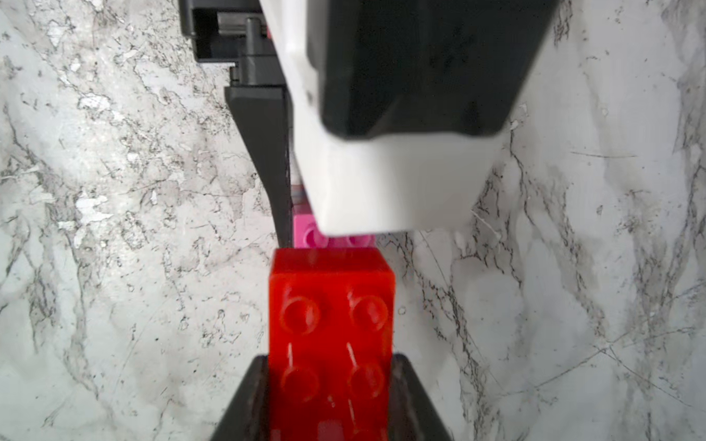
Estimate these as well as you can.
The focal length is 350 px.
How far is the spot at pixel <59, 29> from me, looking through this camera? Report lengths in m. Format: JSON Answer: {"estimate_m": 0.158}
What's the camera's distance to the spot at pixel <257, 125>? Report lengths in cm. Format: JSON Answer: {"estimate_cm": 11.9}
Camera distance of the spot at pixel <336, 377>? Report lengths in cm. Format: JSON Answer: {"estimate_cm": 9.1}
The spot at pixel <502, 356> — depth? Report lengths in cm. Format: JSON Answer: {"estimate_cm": 26.8}
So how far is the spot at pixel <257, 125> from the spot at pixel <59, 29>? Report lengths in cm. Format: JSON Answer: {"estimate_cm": 13.4}
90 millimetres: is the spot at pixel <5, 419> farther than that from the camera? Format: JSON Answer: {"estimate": true}
